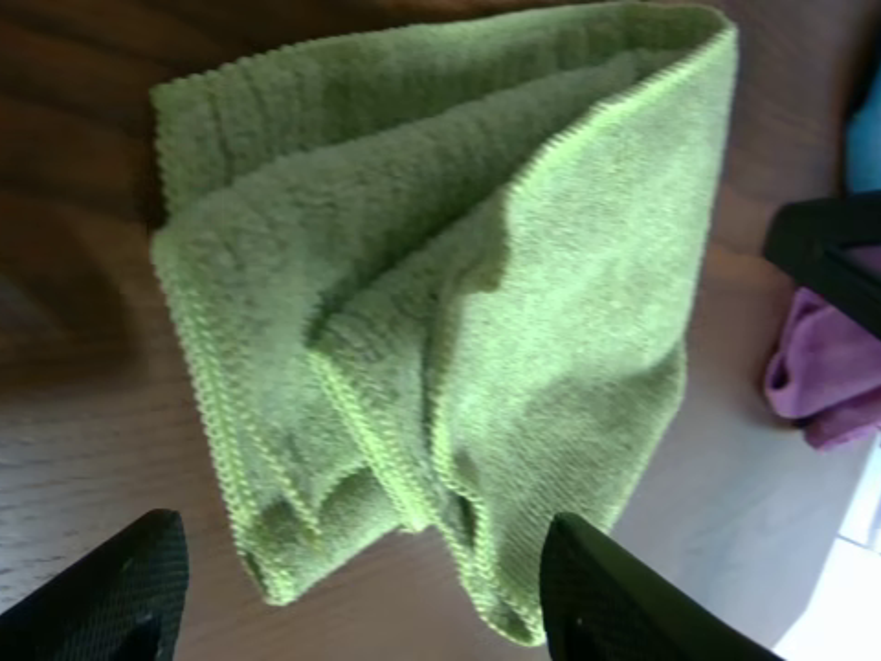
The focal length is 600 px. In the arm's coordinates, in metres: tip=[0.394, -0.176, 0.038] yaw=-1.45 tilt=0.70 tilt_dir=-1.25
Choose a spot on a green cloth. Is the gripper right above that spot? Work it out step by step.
Green cloth: at (441, 180)
Going straight down, the gripper lands at: (266, 471)
Gap right in the image: about 0.040 m
Gap up in the image: about 0.053 m
Image right, in the arm's axes = (cos(yaw), sin(yaw)) = (cos(-1.45), sin(-1.45)) = (0.121, -0.993)
Image up, in the arm's axes = (-sin(yaw), cos(yaw)) = (0.993, 0.121)
Move = gap right * image right + gap up * image up = 0.040 * (0.121, -0.993) + 0.053 * (0.993, 0.121) = (0.057, -0.033) m
New position = tip + move = (0.394, -0.176) + (0.057, -0.033) = (0.451, -0.209) m
Length of the move = sqrt(0.057^2 + (-0.033)^2) = 0.066 m
Lined up (within 0.02 m)? 0.066 >= 0.02, so no
